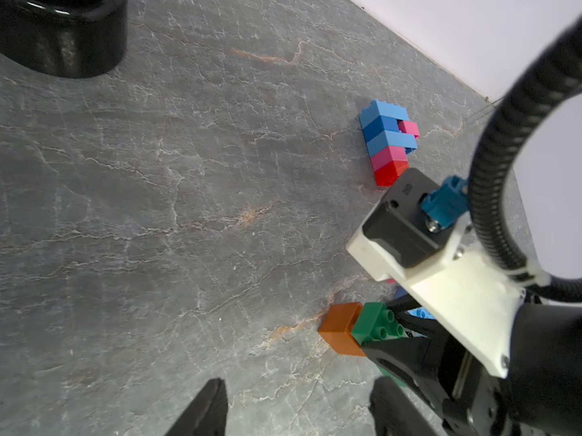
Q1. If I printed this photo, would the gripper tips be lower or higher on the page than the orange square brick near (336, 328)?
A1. The gripper tips are lower in the photo.

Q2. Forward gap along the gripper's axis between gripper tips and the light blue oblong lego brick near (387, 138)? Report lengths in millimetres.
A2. Looking down the gripper's axis, the fingertips are behind the light blue oblong lego brick near (387, 138) by 294 millimetres.

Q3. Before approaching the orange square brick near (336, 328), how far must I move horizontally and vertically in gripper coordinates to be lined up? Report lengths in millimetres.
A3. The sideways and vertical offset from the gripper's axis to the orange square brick near (336, 328) is 36 millimetres right and 85 millimetres down.

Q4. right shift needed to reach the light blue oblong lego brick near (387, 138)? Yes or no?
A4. Yes.

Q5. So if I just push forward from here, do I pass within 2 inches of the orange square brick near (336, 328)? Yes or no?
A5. No.

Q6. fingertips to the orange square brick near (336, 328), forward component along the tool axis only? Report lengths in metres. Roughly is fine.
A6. Only counting the approach direction, the orange square brick near (336, 328) is forward of the fingertip plane by 0.12 metres.

